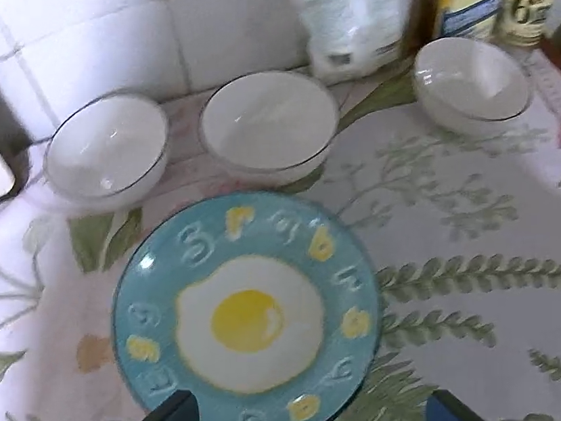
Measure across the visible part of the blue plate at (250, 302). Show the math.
Actual size ≈ 19.1 cm
Edges: (137, 250), (359, 385)
Size in the image = sqrt((359 - 137)^2 + (385 - 250)^2) = 260 px
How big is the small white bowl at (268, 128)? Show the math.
Actual size ≈ 11.3 cm
Edges: (200, 121), (335, 132)
Size in the image = sqrt((335 - 200)^2 + (132 - 121)^2) = 135 px
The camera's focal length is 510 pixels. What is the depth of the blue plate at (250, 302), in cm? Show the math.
Distance = focal length * actual size / size in the image = 510 * 19.1 / 260 = 37.5 cm
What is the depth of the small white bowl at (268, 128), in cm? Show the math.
Distance = focal length * actual size / size in the image = 510 * 11.3 / 135 = 42.7 cm
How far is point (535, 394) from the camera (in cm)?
36.8
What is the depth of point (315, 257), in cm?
38.3
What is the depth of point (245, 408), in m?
0.339
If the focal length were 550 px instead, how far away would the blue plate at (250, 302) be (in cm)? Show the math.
Distance = focal length * actual size / size in the image = 550 * 19.1 / 260 = 40.4 cm
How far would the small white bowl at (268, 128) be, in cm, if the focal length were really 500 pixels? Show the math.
Distance = focal length * actual size / size in the image = 500 * 11.3 / 135 = 41.9 cm
